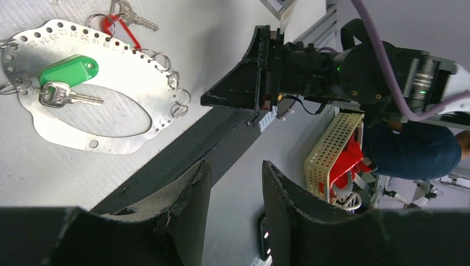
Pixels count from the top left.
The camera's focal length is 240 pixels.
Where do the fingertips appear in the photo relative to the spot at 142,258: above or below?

In the photo, the fingertips are above the spot at 142,258.

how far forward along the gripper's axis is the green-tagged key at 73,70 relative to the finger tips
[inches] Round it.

Roughly 4 inches ahead of the tips.

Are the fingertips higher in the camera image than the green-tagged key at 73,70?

Nope.

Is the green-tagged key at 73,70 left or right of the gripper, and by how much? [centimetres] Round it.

Should be 15 centimetres left.

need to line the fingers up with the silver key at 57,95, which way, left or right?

Confirmed: left.

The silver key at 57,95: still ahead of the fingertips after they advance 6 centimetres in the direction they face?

Yep

